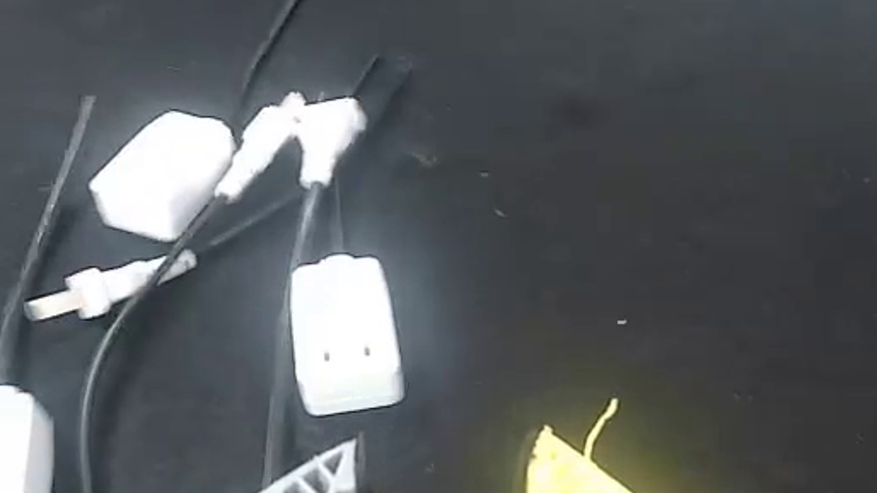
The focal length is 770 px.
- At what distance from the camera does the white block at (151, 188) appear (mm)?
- approximately 268 mm
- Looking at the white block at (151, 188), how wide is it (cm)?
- approximately 3.3 cm
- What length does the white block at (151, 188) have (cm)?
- approximately 5.5 cm
